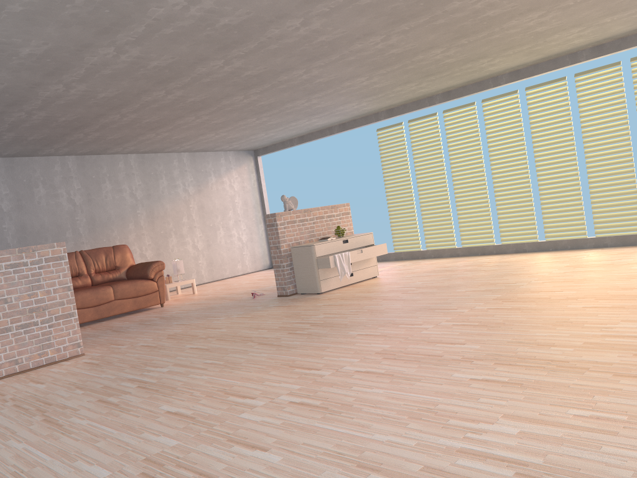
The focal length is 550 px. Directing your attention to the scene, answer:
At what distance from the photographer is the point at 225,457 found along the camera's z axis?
91.2 inches

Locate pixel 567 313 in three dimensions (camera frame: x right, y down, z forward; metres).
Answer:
(1.75, 0.52, 3.88)

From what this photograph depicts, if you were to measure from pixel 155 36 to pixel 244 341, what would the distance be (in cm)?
250

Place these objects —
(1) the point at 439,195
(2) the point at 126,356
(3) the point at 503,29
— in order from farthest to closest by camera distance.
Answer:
(1) the point at 439,195
(3) the point at 503,29
(2) the point at 126,356

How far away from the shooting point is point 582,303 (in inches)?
162

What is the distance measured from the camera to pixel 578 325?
351 cm

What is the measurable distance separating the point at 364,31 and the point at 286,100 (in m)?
2.43

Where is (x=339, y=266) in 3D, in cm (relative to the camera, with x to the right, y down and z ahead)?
(26, 32, 660)

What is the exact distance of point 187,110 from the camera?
6821mm

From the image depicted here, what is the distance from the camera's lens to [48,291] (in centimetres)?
488

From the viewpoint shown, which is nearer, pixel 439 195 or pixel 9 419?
pixel 9 419

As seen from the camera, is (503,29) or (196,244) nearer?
(503,29)

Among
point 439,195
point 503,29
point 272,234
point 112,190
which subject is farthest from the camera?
point 112,190

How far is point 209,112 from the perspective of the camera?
23.4 feet

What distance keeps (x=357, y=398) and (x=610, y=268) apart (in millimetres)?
3760

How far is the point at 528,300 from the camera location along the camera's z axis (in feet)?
14.8

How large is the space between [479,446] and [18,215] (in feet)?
26.1

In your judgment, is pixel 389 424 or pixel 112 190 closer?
pixel 389 424

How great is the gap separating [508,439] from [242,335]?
10.1 ft

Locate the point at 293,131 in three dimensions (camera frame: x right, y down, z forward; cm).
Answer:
(-44, -189, 971)

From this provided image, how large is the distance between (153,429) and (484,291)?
3.43 metres

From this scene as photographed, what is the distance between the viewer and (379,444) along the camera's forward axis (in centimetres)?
221

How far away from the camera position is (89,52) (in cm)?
431
